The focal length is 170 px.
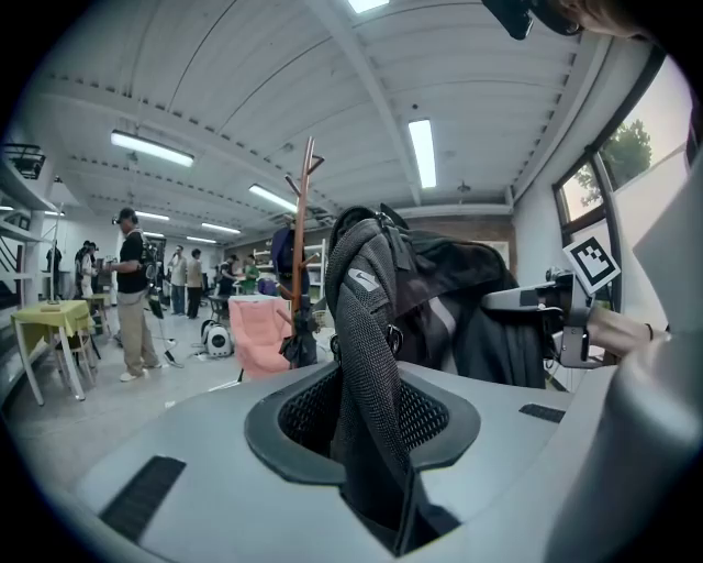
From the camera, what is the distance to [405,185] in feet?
9.401

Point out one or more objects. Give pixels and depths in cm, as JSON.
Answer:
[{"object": "peg", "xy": [320, 163], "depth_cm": 57.7}]

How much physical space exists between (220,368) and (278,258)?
2.055 meters

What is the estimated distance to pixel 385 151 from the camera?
2008 mm

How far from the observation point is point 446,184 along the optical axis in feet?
8.432

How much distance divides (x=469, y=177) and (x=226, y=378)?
450.8cm

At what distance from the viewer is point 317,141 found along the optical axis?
1825 millimetres

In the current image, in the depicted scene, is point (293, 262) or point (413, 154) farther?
point (413, 154)

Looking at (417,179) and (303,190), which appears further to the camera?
(417,179)

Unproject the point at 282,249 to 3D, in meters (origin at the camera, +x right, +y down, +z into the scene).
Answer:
(-0.269, -0.120, 0.576)

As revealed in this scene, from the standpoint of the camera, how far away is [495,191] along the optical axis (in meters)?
2.441

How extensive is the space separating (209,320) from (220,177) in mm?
2637

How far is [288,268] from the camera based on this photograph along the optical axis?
0.605m

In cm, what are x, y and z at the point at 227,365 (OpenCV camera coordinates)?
(-162.4, 106.7, 166.9)

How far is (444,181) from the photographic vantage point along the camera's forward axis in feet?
8.292

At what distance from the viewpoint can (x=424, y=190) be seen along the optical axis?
291.8cm

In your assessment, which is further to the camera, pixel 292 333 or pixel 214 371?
pixel 214 371

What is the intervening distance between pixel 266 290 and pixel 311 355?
148.17 inches
